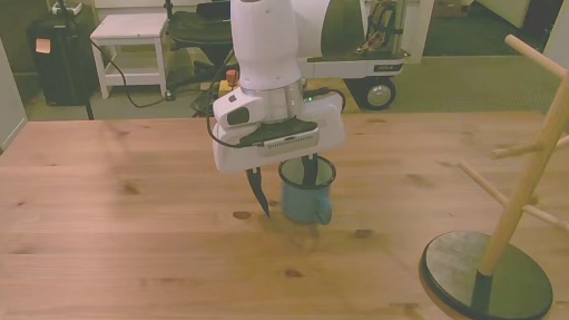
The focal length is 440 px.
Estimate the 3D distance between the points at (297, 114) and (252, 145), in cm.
8.0
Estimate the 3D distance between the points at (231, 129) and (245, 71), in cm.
8.3
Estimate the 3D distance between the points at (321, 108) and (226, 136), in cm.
14.4
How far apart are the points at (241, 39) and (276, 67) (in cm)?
5.9
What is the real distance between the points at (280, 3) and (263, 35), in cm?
4.3
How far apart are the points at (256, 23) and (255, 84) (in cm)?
8.0
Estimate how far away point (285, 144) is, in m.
0.651
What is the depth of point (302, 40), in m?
0.623
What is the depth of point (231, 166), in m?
0.651
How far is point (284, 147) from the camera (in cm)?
65.3
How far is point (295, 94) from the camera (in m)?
0.601
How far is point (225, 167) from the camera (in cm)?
65.0
